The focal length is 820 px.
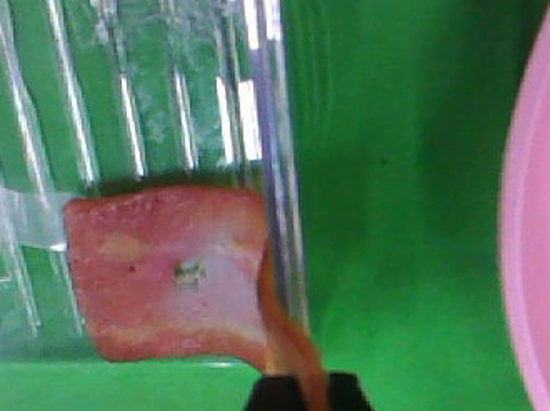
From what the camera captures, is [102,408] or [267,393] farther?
[102,408]

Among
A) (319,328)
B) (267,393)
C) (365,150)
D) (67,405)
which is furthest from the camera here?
(67,405)

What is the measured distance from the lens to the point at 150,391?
0.199 m

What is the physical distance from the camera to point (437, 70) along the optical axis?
155 mm

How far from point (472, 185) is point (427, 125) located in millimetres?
16

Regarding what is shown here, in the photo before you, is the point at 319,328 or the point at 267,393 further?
the point at 319,328

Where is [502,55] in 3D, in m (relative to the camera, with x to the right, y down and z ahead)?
(0.042, -0.028, 0.151)

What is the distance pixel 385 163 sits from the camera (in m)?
0.164

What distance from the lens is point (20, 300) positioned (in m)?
0.192

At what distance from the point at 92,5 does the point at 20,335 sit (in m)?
0.082

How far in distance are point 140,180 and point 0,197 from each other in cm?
3.2

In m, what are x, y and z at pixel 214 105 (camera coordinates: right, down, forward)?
(-0.012, -0.020, 0.165)

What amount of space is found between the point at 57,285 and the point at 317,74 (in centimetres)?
7.8

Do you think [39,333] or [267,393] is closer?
[267,393]

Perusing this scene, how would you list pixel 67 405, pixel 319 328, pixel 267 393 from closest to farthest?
pixel 267 393 → pixel 319 328 → pixel 67 405

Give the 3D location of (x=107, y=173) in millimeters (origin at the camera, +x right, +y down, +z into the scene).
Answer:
(-35, -7, 175)

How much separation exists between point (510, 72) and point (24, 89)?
0.096m

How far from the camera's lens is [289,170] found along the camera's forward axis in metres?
0.168

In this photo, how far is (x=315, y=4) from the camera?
0.501ft

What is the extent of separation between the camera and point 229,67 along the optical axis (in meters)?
0.161

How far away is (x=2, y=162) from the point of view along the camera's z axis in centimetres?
17.7

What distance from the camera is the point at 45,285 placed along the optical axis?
188 mm

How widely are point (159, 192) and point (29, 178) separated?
3.0 centimetres
